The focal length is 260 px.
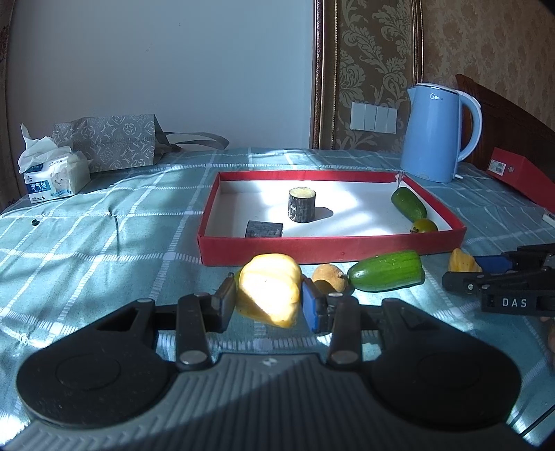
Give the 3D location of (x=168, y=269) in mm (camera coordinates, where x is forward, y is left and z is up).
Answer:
(230, 96, -47)

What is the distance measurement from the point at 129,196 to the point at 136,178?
0.085 m

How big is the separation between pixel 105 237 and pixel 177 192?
157 mm

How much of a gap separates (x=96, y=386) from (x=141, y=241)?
25.8 centimetres

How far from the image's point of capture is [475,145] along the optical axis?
45.2 centimetres

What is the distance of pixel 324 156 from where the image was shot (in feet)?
2.049

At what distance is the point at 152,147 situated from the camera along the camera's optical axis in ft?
1.678

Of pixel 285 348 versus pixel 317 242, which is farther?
pixel 317 242

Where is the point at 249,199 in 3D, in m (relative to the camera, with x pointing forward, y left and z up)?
(0.372, 0.028, 0.030)

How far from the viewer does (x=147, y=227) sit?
30.2cm

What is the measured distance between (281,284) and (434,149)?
554mm

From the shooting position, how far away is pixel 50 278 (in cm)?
20.0

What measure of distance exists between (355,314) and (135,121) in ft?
1.849

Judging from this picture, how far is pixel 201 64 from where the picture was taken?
67.7 cm

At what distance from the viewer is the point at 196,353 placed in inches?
2.42

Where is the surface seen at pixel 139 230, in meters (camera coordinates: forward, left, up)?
(0.297, 0.163, -0.012)

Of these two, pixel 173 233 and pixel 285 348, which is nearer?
pixel 285 348

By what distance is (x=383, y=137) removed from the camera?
0.774 m

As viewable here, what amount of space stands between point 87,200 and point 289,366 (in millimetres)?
461

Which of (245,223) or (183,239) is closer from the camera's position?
(183,239)

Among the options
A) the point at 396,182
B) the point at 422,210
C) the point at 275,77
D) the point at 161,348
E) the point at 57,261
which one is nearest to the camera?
the point at 161,348

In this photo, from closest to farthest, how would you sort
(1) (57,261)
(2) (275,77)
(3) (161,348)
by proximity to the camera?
(3) (161,348) < (1) (57,261) < (2) (275,77)

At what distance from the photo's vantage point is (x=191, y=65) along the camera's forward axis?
0.675 metres
